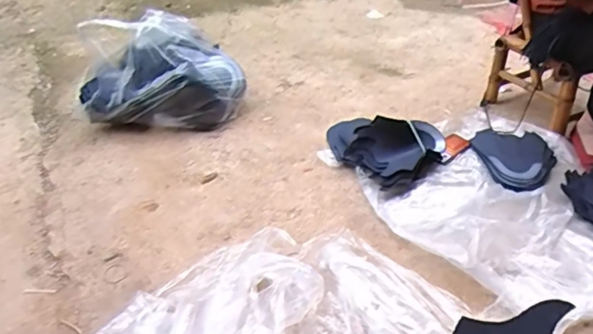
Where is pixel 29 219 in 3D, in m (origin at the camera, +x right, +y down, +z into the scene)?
(-0.709, 0.140, 1.344)

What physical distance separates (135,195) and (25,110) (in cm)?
79.4

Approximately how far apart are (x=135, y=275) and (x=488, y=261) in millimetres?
811

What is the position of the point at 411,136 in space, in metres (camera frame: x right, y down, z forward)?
(0.322, -0.087, 1.421)

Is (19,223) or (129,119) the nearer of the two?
(19,223)

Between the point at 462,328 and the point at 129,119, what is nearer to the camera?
the point at 462,328

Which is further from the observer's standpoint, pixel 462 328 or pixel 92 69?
pixel 92 69

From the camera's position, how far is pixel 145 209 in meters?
1.361

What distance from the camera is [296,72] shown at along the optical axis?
74.36 inches

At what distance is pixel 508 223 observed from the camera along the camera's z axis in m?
1.250

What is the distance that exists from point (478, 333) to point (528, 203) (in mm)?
1013

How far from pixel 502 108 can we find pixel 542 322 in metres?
1.471

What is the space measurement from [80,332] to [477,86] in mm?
1471

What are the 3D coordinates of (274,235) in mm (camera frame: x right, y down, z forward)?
(-51, 163, 1198)

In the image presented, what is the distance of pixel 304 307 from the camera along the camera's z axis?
1.029 m

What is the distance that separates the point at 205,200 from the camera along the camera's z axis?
4.482 ft

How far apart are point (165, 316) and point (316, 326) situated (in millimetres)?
303

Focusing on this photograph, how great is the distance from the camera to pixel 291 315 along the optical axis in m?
1.032

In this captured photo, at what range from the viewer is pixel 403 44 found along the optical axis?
80.17 inches

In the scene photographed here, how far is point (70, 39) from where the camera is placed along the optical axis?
2059mm

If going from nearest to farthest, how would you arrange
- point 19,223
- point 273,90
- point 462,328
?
point 462,328
point 19,223
point 273,90

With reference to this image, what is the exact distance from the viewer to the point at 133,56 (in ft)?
5.025

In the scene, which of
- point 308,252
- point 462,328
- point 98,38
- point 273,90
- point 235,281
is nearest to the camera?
point 462,328
